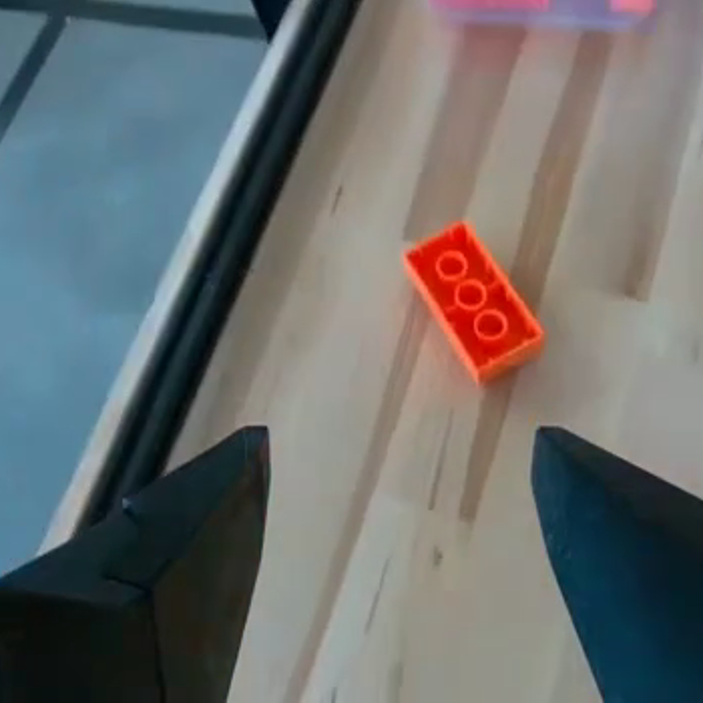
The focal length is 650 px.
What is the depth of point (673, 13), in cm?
32.8
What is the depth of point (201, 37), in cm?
154.2
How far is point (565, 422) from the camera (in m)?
0.272
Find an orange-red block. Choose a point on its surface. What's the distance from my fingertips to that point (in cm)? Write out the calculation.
Where the fingertips would meet: pixel (412, 461), depth ≈ 11.0 cm
Orange-red block: pixel (473, 304), depth ≈ 28.2 cm
Forward = object depth - fingertip depth = 28.2 - 11.0 = 17.2 cm
Right of the fingertips ≈ 4.2 cm
Down from the fingertips ≈ -3.8 cm
Total distance = √(forward² + right² + down²) = √(17.2² + 4.2² + (-3.8)²) = 18.1 cm
